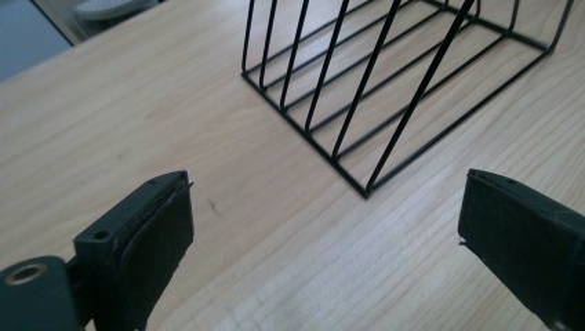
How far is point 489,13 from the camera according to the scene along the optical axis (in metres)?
0.264

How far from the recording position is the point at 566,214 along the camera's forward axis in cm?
6.4

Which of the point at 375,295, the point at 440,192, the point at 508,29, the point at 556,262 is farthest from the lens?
the point at 508,29

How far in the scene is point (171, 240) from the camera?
7.9cm

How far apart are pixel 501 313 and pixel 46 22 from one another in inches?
55.30

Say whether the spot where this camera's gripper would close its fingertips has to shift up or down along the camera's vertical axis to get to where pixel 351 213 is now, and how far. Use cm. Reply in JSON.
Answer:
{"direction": "down", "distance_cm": 2.2}

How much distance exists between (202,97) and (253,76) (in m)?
0.049

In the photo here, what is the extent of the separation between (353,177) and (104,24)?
1.877 m

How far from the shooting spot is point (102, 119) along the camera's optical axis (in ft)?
0.885

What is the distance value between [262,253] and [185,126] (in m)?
0.130

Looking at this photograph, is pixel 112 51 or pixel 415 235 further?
pixel 112 51

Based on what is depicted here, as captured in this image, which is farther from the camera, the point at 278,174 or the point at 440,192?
the point at 278,174

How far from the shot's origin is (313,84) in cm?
25.0

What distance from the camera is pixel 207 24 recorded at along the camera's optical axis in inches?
12.96

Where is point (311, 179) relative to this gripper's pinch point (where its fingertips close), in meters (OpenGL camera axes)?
(0.003, -0.002, -0.088)

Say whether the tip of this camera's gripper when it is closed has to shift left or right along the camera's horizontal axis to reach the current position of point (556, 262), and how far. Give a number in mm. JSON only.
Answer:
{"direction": "right", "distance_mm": 45}

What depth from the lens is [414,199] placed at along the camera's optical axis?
0.598 ft

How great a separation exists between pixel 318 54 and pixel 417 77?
8.8 cm

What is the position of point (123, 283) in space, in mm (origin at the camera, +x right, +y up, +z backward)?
(-34, -24, -60)

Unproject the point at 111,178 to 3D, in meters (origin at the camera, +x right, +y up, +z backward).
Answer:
(-0.140, -0.010, -0.230)

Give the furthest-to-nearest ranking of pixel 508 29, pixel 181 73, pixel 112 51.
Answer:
pixel 112 51 → pixel 181 73 → pixel 508 29

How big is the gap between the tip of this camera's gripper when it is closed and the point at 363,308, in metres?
0.083

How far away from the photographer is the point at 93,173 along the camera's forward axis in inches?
9.31

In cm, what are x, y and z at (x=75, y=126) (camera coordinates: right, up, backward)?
(-19.9, 3.6, -27.1)

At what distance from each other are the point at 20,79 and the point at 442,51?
0.421 meters

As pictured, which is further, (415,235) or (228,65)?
(228,65)

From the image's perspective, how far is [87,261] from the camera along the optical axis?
58 millimetres
